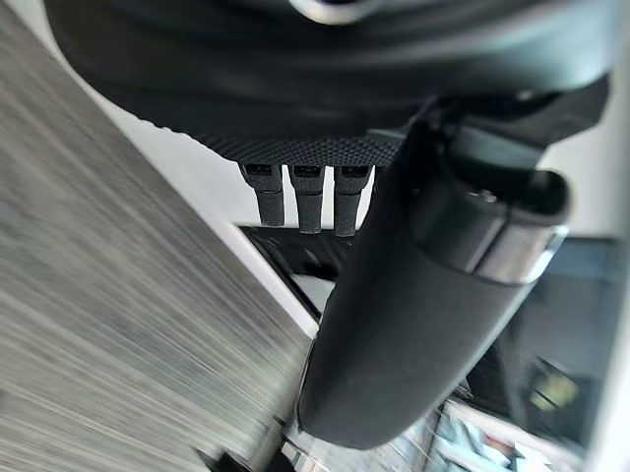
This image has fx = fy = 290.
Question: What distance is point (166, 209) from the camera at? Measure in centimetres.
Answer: around 64 centimetres

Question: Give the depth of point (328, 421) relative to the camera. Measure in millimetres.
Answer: around 76 millimetres

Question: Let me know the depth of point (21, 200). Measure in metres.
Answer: around 0.47 metres

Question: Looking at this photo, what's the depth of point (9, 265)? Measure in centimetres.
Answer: around 47 centimetres

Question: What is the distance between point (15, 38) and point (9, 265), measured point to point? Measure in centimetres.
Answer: around 37 centimetres

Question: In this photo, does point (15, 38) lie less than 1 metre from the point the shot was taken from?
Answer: yes

